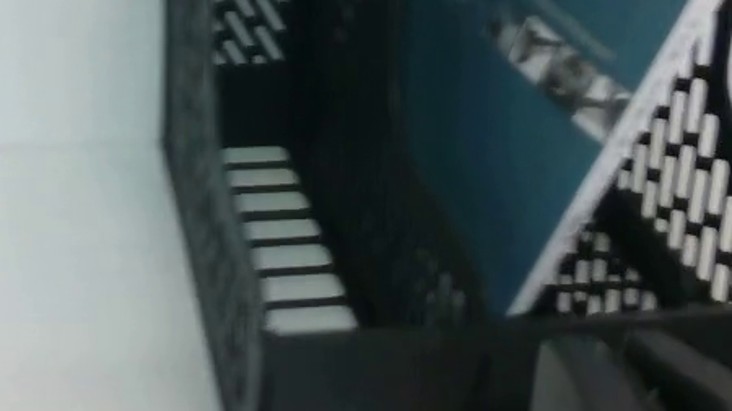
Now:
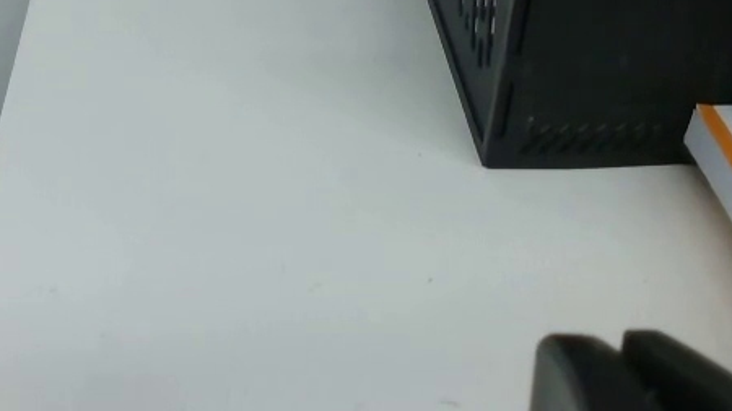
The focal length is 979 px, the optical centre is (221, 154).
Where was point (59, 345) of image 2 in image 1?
out of view
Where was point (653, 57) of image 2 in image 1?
[384, 410]
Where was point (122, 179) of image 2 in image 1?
out of view
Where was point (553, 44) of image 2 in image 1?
[296, 406]
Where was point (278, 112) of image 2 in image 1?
out of view
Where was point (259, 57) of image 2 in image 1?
[26, 372]
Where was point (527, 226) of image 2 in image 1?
out of view
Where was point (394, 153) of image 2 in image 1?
out of view
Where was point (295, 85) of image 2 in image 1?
[61, 408]
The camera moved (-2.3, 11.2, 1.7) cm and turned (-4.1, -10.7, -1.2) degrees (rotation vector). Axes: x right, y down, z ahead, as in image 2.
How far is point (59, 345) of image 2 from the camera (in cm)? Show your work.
In image 1: out of view, so can't triangulate
Estimated depth ≈ 32.4 cm
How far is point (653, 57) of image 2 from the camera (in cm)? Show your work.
In image 1: (384, 410)
Lens distortion: small
Corrected for the turn = (384, 410) rotated by (4.1, 10.7, 1.2) degrees = (571, 352)
Shift in y = 352 − 57 = 295 px
Pixels from centre = 352 − 154 = 198 px
Depth = (focal length × move down − pixels from centre × move ahead) ÷ shift = (979 × 11.2 − 198 × 1.7) ÷ 295 = (10964.8 − 336.6) ÷ 295 = 10628.2 ÷ 295 = 36.0 cm
